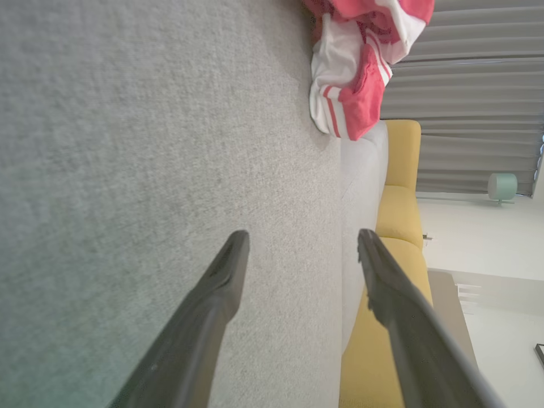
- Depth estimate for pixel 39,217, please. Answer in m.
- 0.078 m
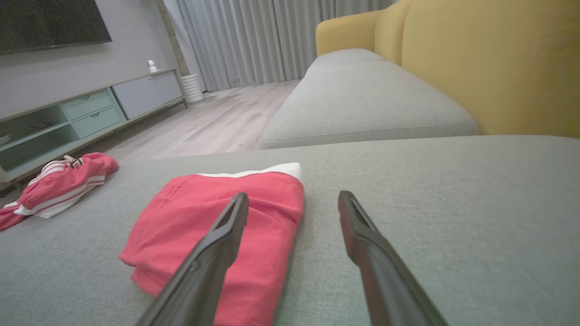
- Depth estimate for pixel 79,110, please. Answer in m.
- 1.715 m
